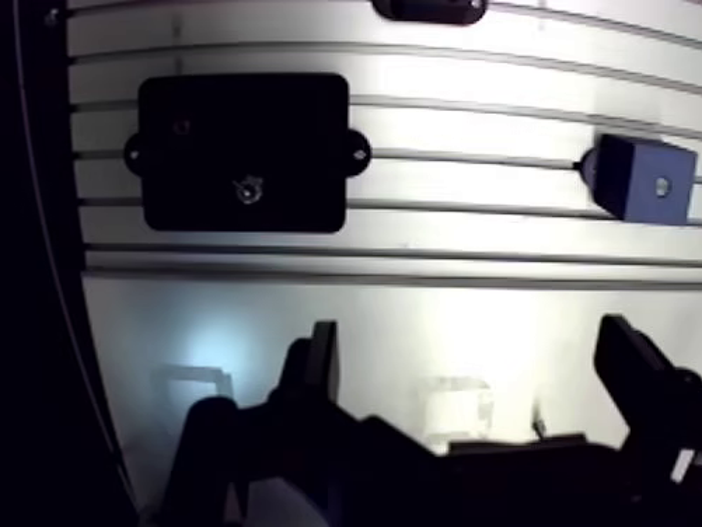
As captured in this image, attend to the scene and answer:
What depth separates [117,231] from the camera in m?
0.531

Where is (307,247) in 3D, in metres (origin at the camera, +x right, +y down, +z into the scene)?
(-0.043, -0.016, 0.537)

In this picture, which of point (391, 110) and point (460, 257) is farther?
point (460, 257)

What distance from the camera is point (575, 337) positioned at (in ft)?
1.832

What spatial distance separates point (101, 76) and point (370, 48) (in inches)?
10.52

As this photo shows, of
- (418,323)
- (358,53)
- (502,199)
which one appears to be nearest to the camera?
(358,53)

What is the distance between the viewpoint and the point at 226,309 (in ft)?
1.790

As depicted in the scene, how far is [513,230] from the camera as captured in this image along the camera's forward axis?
1.728ft

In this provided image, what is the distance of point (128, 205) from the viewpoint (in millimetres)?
523

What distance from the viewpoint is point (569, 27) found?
0.453 metres

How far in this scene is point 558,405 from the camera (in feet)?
1.937

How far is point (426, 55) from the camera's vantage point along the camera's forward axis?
1.538 feet

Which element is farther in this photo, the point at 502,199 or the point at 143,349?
the point at 143,349

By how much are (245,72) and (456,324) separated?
1.075 feet

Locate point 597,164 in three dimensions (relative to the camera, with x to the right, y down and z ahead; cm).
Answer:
(24.4, -9.9, 49.0)

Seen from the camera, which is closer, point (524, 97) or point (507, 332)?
point (524, 97)

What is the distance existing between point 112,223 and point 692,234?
25.25 inches

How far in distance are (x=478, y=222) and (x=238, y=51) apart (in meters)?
0.286

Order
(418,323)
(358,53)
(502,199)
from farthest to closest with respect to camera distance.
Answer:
(418,323)
(502,199)
(358,53)

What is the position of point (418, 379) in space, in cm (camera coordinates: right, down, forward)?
(7.3, 12.6, 57.4)

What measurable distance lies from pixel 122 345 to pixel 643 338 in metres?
0.548

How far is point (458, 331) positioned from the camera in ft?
1.819

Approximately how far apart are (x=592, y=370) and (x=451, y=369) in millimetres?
171
